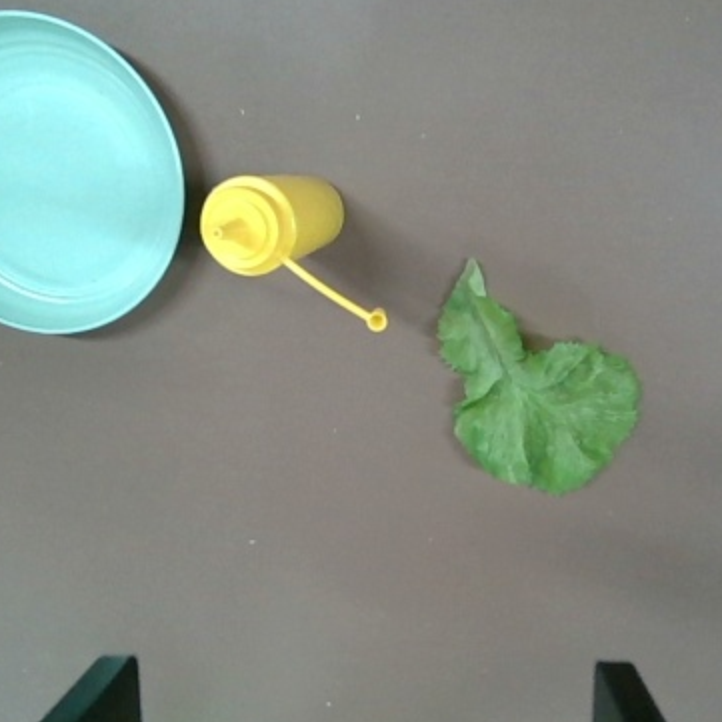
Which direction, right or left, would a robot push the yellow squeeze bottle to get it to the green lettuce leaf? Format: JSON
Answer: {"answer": "right"}
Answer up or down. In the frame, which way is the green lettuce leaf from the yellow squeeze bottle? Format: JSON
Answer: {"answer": "down"}
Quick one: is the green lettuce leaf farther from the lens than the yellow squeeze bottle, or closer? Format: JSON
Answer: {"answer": "farther"}
